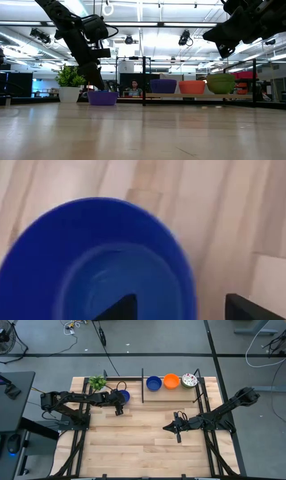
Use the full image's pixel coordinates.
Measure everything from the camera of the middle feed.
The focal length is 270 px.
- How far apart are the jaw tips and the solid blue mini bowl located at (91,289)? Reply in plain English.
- I'd put it at 9.4 cm.
